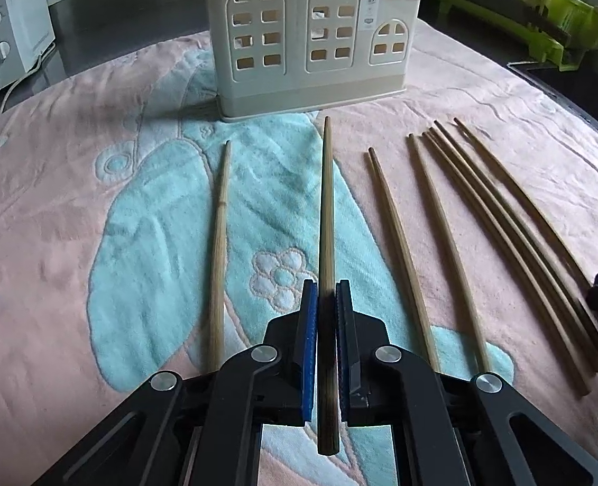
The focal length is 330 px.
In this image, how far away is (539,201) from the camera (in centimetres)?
21.1

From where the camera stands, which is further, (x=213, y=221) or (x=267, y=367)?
(x=213, y=221)

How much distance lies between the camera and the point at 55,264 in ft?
0.593

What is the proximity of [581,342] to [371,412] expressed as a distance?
17.9 centimetres

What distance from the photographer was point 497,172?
0.230 metres

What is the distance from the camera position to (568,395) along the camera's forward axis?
0.408 feet

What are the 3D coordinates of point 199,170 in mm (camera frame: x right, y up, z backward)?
(-75, 52, -231)

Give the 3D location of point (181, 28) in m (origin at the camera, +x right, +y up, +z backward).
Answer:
(-0.295, 0.496, -0.619)

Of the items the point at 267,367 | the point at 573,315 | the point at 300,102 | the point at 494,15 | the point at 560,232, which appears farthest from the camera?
the point at 494,15

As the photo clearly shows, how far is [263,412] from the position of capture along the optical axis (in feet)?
0.221

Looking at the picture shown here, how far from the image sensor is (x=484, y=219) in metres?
0.202

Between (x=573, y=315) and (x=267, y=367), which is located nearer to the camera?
(x=267, y=367)

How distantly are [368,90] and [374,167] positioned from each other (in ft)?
0.341

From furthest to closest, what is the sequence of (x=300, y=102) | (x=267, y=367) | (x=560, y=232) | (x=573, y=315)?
1. (x=300, y=102)
2. (x=560, y=232)
3. (x=573, y=315)
4. (x=267, y=367)

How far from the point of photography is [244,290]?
0.178 metres

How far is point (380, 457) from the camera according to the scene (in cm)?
12.4

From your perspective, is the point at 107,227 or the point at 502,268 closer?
the point at 502,268

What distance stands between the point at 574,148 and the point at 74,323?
1.566 ft

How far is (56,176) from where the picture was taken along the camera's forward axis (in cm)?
23.3

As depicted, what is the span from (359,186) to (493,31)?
2.290 ft

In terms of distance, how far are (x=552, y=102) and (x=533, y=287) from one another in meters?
0.343

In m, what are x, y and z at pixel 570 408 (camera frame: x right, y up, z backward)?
(0.150, -0.102, -0.119)

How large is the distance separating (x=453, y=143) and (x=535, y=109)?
18.5cm
